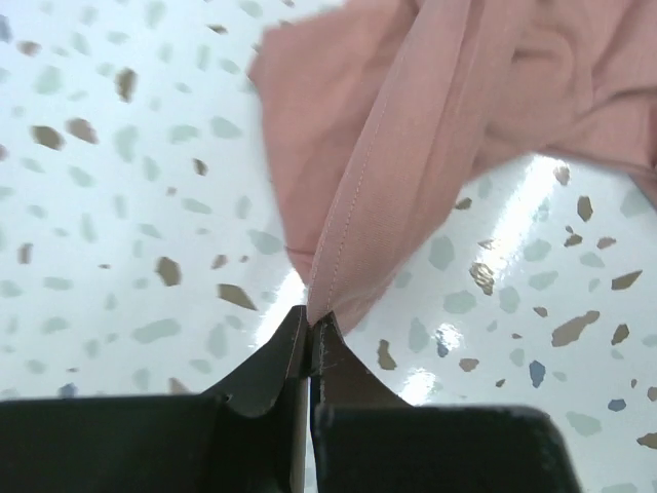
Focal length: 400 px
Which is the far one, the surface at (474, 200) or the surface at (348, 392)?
surface at (474, 200)
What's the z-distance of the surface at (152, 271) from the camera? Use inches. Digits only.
9.7
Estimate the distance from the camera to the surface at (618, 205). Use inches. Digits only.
8.7
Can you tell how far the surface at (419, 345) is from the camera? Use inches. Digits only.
9.3
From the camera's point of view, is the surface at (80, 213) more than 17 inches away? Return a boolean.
false
